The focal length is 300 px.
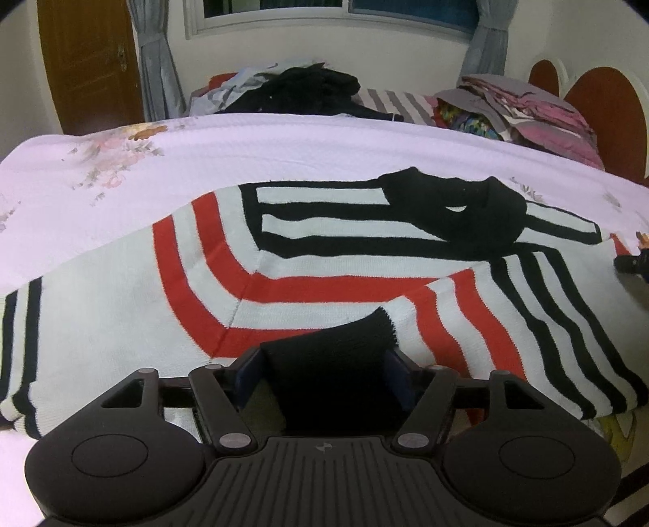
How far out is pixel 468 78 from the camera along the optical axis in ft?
3.290

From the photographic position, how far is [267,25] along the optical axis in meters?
1.190

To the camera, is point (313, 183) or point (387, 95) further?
point (387, 95)

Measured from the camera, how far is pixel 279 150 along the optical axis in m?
0.315

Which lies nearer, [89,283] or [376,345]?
[376,345]

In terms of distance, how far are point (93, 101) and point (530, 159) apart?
235.3 centimetres

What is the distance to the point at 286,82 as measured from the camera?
3.102 ft

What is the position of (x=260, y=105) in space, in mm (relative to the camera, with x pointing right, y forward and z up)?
(-222, 909, 610)

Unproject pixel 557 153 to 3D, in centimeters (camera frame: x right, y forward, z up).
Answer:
(73.4, 67.8, 40.5)

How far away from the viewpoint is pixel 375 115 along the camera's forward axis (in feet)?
3.343

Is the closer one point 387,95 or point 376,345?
point 376,345

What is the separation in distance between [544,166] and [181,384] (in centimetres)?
50.1

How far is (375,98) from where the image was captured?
1.300 m

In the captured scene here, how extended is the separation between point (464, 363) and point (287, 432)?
0.327 feet

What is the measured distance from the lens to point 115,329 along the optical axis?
0.559 ft

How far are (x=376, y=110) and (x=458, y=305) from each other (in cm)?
115.4

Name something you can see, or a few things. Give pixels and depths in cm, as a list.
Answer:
- floral bedspread (203, 142): 33.3 cm
- striped sweater (325, 260): 21.1 cm

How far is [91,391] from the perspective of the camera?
14.0 centimetres
